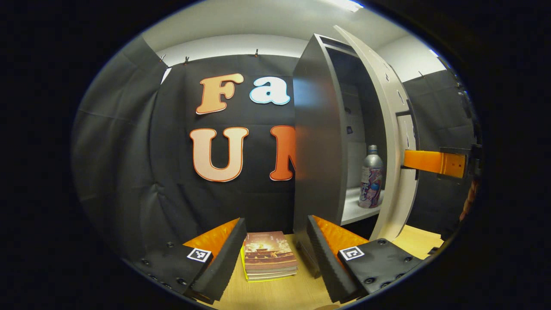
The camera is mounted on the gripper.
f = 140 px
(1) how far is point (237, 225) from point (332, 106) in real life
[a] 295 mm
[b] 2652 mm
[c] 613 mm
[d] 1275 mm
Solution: a
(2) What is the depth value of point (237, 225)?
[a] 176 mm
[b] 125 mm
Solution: b
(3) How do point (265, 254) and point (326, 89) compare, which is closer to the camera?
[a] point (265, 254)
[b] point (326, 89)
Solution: b
